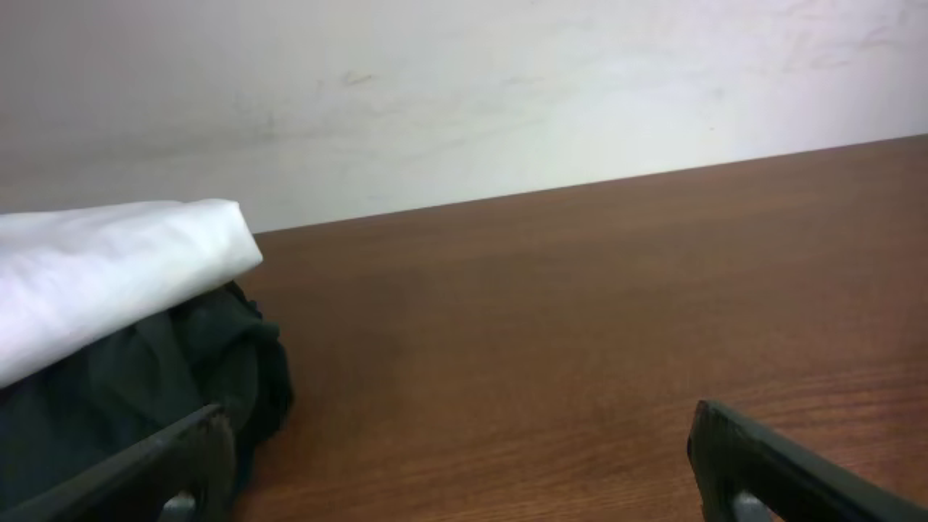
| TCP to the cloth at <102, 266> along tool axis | 12.2 centimetres |
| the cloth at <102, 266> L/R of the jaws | left |
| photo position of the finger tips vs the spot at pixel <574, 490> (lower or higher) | higher |
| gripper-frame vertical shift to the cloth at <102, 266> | 2.4 centimetres down |
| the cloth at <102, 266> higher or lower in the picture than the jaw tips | higher |
